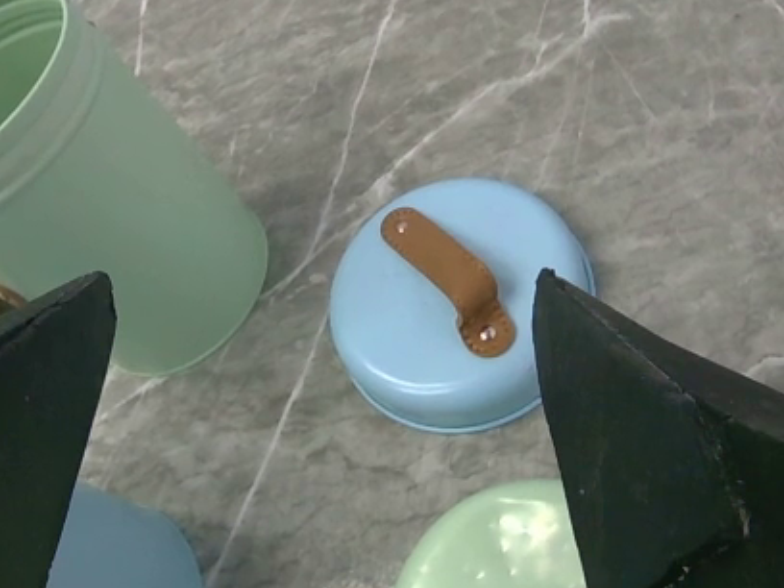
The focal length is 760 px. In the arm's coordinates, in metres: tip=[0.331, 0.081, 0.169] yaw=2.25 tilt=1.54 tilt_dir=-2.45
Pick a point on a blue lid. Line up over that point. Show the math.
Blue lid: pixel (404, 356)
Spot straight below the gripper: (506, 493)
Gap right in the picture ≈ -0.033 m
Gap up in the picture ≈ 0.054 m
Picture right, in the arm's axes = (cos(yaw), sin(yaw)) = (cos(2.25), sin(2.25)) = (-0.628, 0.778)
Picture up, in the arm's axes = (-sin(yaw), cos(yaw)) = (-0.778, -0.628)
Move = gap right * picture right + gap up * picture up = -0.033 * (-0.628, 0.778) + 0.054 * (-0.778, -0.628) = (-0.021, -0.060) m
Goal = tip + move = (0.331, 0.081) + (-0.021, -0.060) = (0.310, 0.021) m
Length of the move = sqrt((-0.021)^2 + (-0.060)^2) = 0.064 m
Lined up before moving (within 0.02 m)? 0.064 >= 0.02, so no
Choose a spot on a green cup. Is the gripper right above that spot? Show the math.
Green cup: pixel (8, 145)
Spot straight below the gripper: (506, 493)
Gap right in the picture ≈ -0.124 m
Gap up in the picture ≈ 0.091 m
Picture right, in the arm's axes = (cos(yaw), sin(yaw)) = (cos(2.25), sin(2.25)) = (-0.628, 0.778)
Picture up, in the arm's axes = (-sin(yaw), cos(yaw)) = (-0.778, -0.628)
Move = gap right * picture right + gap up * picture up = -0.124 * (-0.628, 0.778) + 0.091 * (-0.778, -0.628) = (0.007, -0.154) m
Goal = tip + move = (0.331, 0.081) + (0.007, -0.154) = (0.338, -0.073) m
Length of the move = sqrt(0.007^2 + (-0.154)^2) = 0.154 m
Lined up (within 0.02 m)? 0.154 >= 0.02, so no
